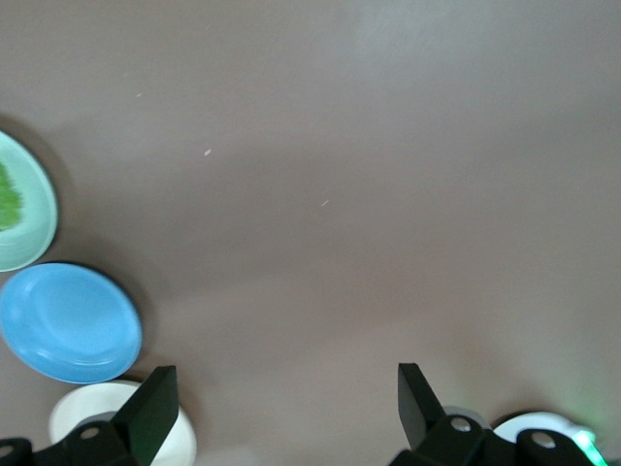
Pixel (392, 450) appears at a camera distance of 24.7 inches.
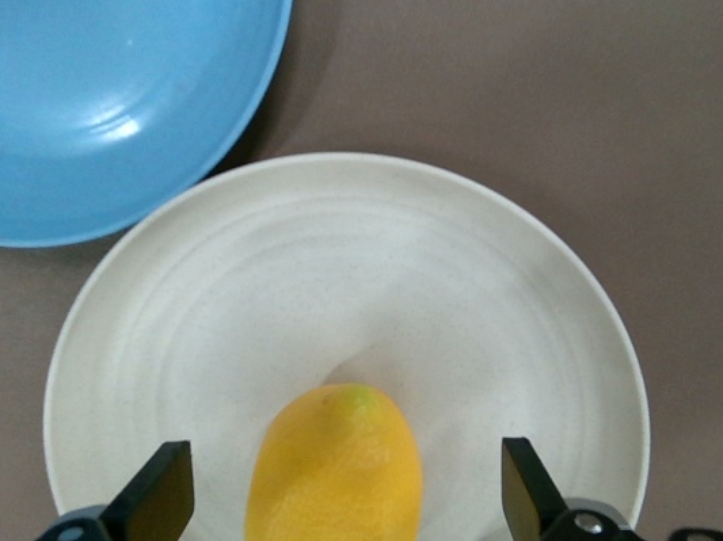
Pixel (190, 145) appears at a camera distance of 7.2 inches.
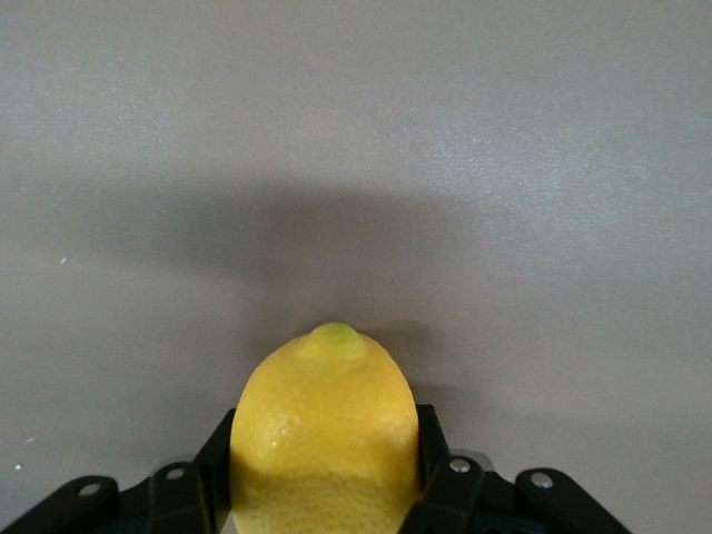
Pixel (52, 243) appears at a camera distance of 6.8 inches.
